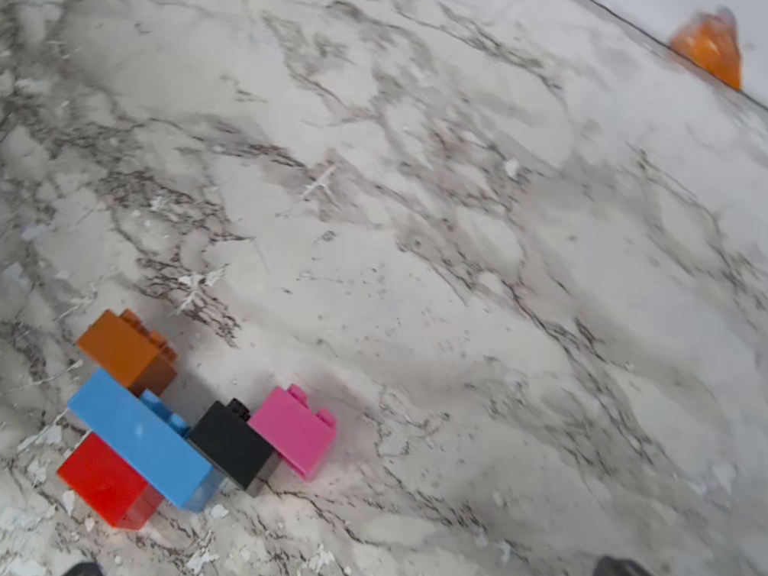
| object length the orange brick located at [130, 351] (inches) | 1.6 |
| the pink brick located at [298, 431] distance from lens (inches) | 8.2 |
